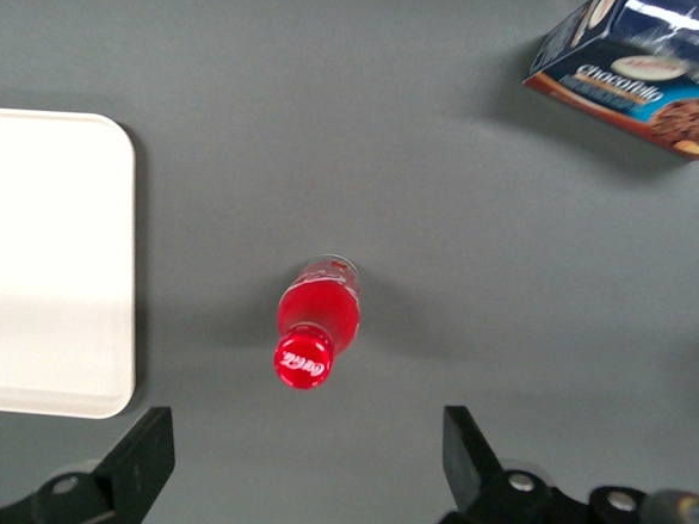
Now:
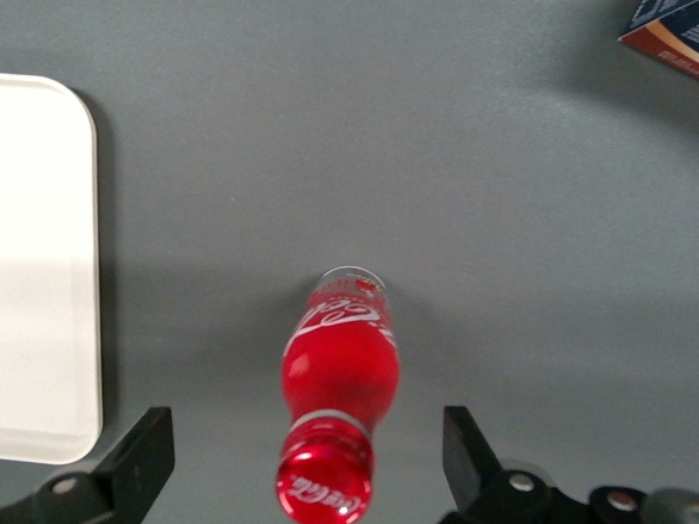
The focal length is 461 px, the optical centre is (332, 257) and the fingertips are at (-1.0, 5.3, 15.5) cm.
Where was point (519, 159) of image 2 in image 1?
[455, 171]
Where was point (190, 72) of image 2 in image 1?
[206, 109]
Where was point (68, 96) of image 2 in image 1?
[114, 127]
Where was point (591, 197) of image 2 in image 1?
[510, 199]
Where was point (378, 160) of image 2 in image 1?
[349, 173]
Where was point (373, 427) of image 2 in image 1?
[337, 344]
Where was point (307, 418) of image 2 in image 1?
[293, 326]
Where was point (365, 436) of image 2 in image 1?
[331, 341]
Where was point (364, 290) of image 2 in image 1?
[338, 268]
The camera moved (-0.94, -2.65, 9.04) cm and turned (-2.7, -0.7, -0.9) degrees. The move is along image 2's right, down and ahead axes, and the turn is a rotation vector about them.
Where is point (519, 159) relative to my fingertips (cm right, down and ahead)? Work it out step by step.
Match in image 1: (455, 171)
Lens distortion: small
Without the rotation = (455, 171) rotated by (2.7, 0.7, 0.9) degrees = (464, 150)
Parallax in x = 464 - 519 = -55 px
Pixels from centre = 464 - 332 = 132 px
Depth = (focal length * move right - pixels from centre * move ahead) / parallax = (461 * (-0.94) - 132 * 9.04) / (-55) = (-433.34 - 1193.28) / (-55) = -1626.62 / (-55) = 29.6 cm
Right of the camera = (x - centre x) * depth / focal length = (519 - 332) * 29.6 / 461 = 12.0 cm
Down from the camera = (y - centre y) * depth / focal length = (159 - 257) * 29.6 / 461 = -6.3 cm
From the fingertips = (right, down, depth) - fingertips = (12.0, -6.3, 29.6) - (-1.0, 5.3, 15.5) = (13.0, -11.6, 14.1) cm
Between the fingers? no
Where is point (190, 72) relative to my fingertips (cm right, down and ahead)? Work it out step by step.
Match in image 1: (206, 109)
Lens distortion: small
Without the rotation = (206, 109) rotated by (2.7, 0.7, 0.9) degrees = (213, 83)
Parallax in x = 213 - 190 = 23 px
Pixels from centre = 213 - 332 = -119 px
Depth = (focal length * move right - pixels from centre * move ahead) / parallax = (461 * (-0.94) - (-119) * 9.04) / 23 = (-433.34 - (-1075.76)) / 23 = 642.42 / 23 = 27.9 cm
Right of the camera = (x - centre x) * depth / focal length = (190 - 332) * 27.9 / 461 = -8.6 cm
Down from the camera = (y - centre y) * depth / focal length = (72 - 257) * 27.9 / 461 = -11.2 cm
From the fingertips = (right, down, depth) - fingertips = (-8.6, -11.2, 27.9) - (-1.0, 5.3, 15.5) = (-7.6, -16.5, 12.4) cm
Between the fingers? no
